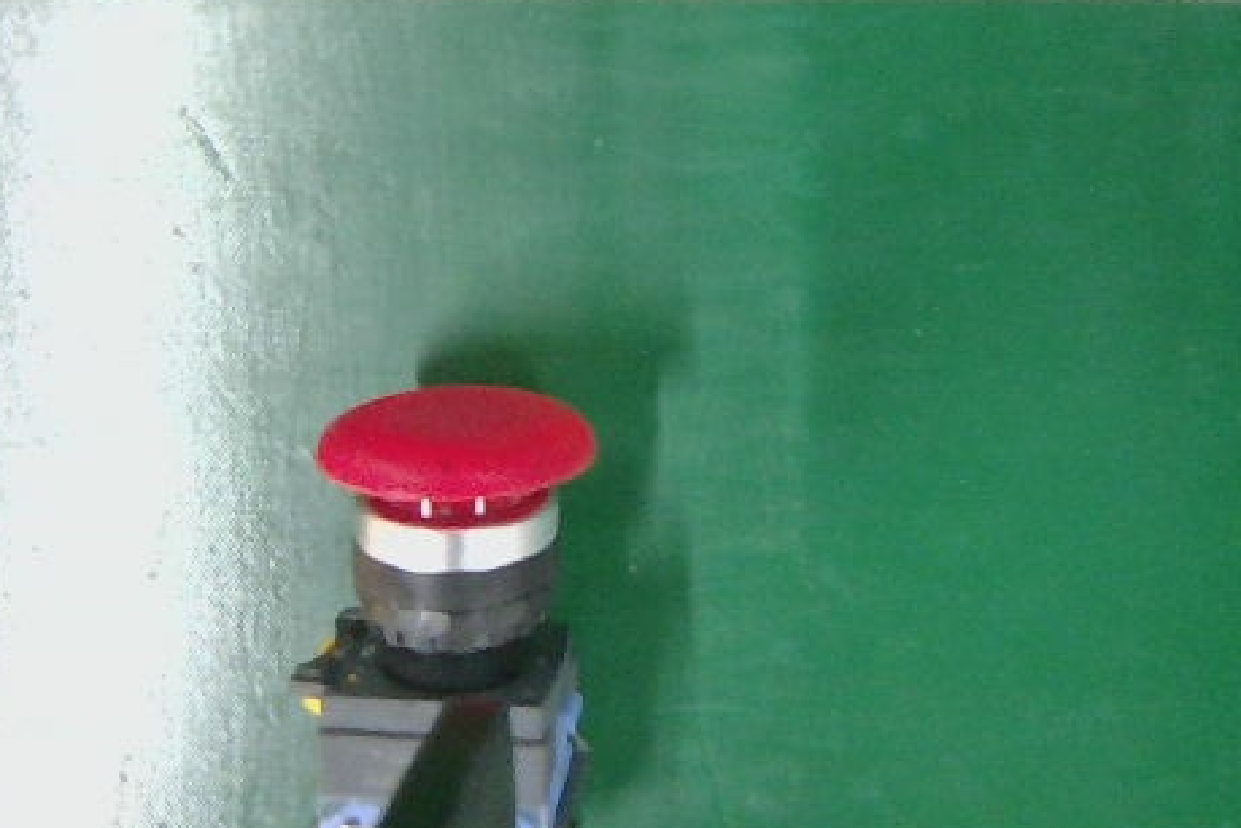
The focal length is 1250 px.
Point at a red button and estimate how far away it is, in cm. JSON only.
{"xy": [443, 454], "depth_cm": 17.4}
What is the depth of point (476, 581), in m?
0.179
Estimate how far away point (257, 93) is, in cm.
19.2
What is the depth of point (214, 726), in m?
0.207
